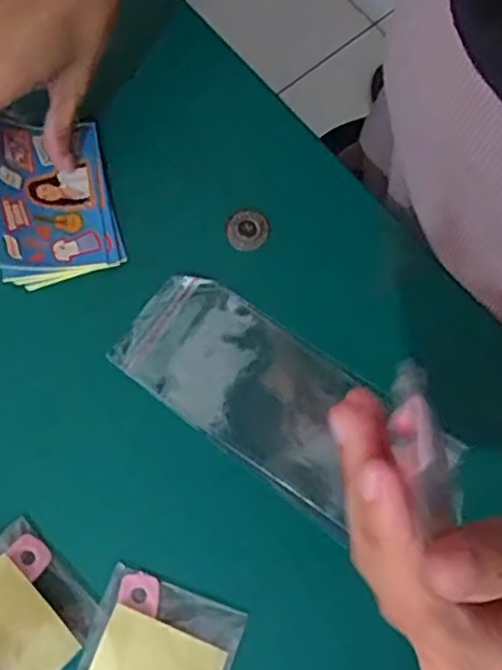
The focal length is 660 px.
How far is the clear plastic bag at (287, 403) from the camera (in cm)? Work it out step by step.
Edge pixels: (149, 299), (459, 520)
Real span ≈ 20.5 cm
Span in the image = √((459 - 149)² + (520 - 299)²) = 381 px
Depth = focal length × real span / span in the image = 660 × 20.5 / 381 = 35.5 cm
